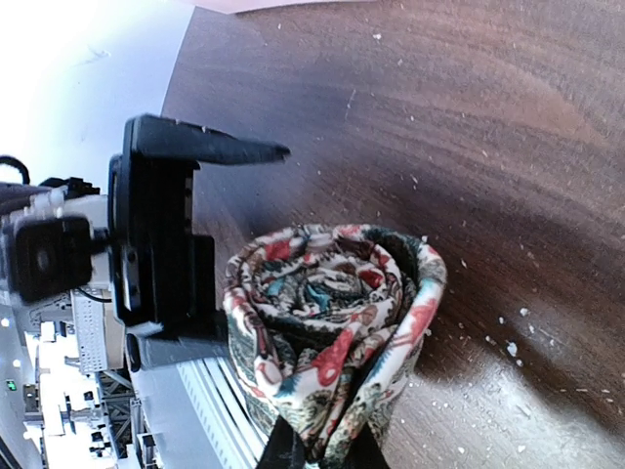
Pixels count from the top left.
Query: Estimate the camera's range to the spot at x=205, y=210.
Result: 32.8 centimetres
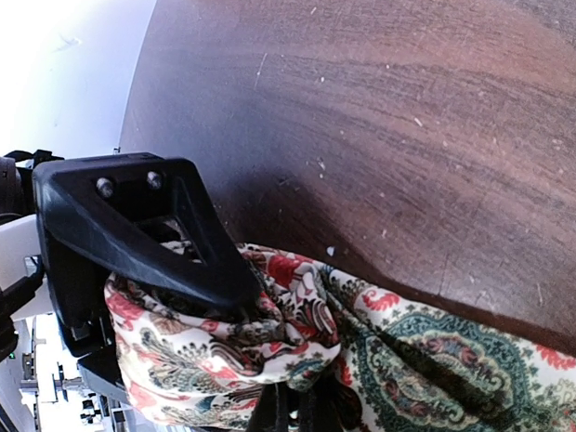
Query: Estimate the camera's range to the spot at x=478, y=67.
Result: 5.8 centimetres
